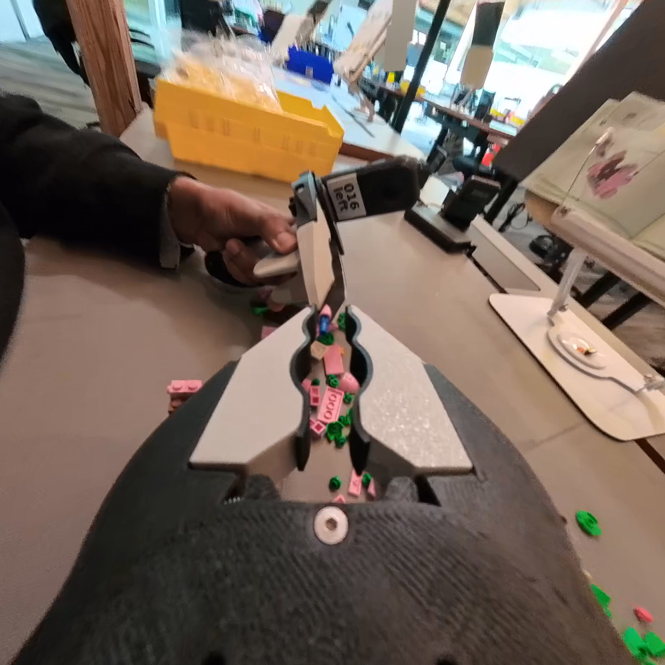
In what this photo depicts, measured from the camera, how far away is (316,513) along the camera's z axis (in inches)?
2.03

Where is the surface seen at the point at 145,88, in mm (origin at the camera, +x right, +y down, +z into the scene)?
(-1154, -1502, 1719)

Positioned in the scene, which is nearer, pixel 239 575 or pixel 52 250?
pixel 239 575

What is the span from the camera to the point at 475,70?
7.074 ft

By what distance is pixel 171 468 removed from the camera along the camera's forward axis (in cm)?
6.3

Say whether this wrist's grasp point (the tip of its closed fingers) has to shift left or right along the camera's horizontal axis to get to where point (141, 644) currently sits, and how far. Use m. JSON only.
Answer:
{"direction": "left", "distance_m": 0.026}

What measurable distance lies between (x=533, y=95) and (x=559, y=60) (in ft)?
1.943

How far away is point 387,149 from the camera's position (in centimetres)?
81.1

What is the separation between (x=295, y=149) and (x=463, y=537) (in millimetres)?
559

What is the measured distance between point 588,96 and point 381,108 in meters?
4.658

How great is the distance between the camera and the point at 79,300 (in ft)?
0.764

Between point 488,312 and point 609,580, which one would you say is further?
point 488,312

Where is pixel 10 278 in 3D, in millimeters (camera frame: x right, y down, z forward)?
(-248, -41, 215)

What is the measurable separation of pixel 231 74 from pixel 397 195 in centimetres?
49.8

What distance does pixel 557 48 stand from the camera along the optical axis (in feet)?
14.632

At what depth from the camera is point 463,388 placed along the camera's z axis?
11.06 inches

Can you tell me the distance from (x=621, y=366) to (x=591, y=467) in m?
0.205

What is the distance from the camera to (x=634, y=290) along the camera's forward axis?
8.276 feet

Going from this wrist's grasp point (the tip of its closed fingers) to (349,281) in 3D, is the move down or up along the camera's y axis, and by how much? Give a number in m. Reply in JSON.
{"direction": "up", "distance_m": 0.051}

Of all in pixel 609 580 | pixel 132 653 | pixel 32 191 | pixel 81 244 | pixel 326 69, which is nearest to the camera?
pixel 132 653

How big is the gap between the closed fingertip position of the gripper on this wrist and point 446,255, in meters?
0.406

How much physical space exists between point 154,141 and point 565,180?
61.9cm

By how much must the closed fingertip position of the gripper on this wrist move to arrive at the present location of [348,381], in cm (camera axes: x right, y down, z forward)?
(1.3, 5.6, 8.5)

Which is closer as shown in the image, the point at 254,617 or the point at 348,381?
the point at 254,617

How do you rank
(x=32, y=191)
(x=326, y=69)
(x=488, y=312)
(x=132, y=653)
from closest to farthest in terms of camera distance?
(x=132, y=653) → (x=32, y=191) → (x=488, y=312) → (x=326, y=69)

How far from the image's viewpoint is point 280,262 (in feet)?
0.639

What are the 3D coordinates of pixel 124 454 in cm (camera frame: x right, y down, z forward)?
(-12.5, 7.4, 16.8)
